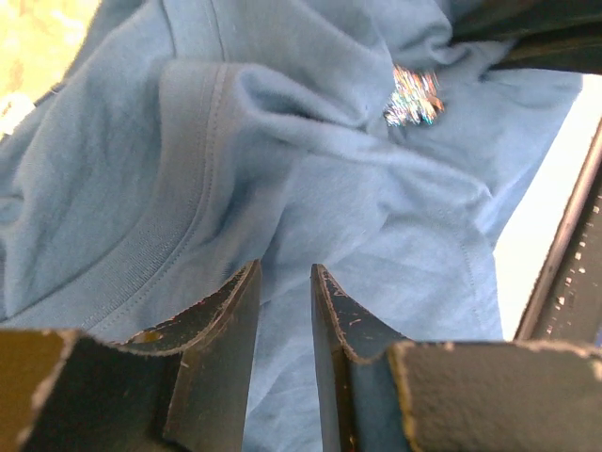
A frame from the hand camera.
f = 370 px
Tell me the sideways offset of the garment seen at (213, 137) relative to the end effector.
2.9 centimetres to the left.
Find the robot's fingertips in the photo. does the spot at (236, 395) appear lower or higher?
Lower.
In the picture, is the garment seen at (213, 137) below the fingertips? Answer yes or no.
No.
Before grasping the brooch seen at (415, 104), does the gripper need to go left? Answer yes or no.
No.
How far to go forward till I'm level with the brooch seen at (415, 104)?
8.0 centimetres.
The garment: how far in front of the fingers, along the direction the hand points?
3.9 centimetres.
